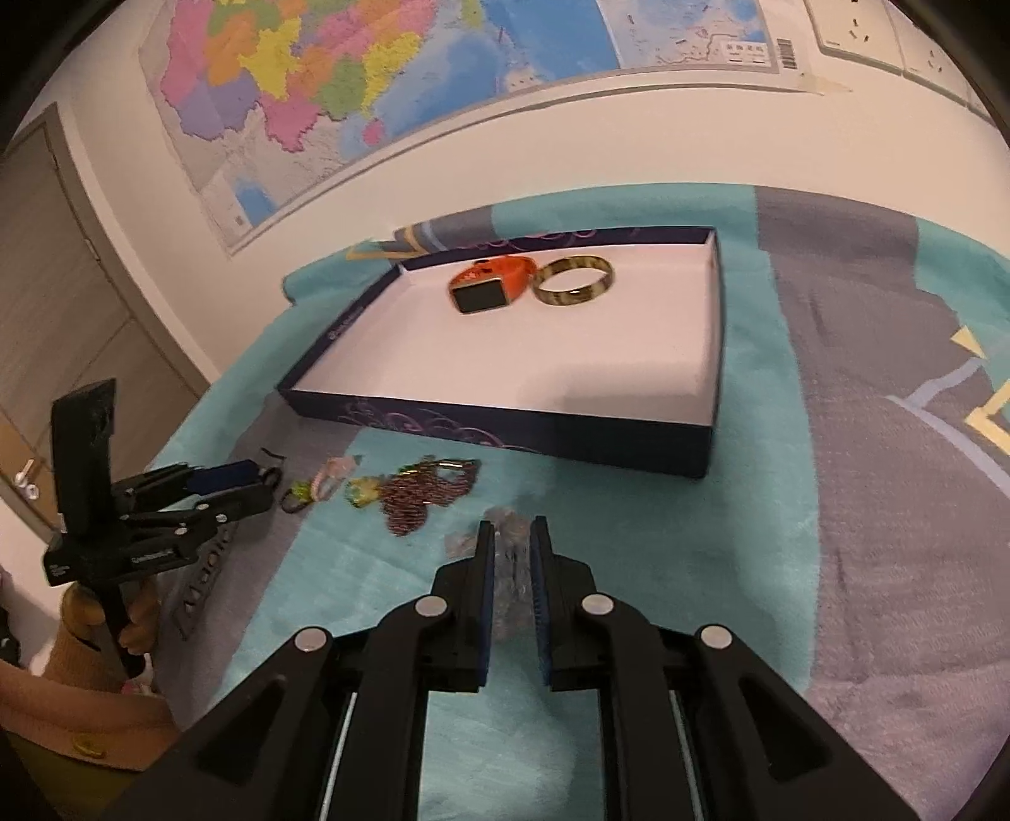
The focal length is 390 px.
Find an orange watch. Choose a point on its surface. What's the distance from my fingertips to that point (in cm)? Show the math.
Where the fingertips would meet: pixel (510, 543), depth ~ 12.9 cm
Orange watch: pixel (492, 283), depth ~ 26.2 cm
Forward = object depth - fingertip depth = 26.2 - 12.9 = 13.3 cm
Right of the fingertips ~ -1.2 cm
Down from the fingertips ~ -14.6 cm
Total distance = sqrt(forward**2 + right**2 + down**2) = sqrt(13.3**2 + (-1.2)**2 + (-14.6)**2) = 19.8 cm
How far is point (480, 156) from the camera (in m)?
0.317
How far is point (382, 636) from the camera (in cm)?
6.5
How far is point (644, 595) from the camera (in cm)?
12.2
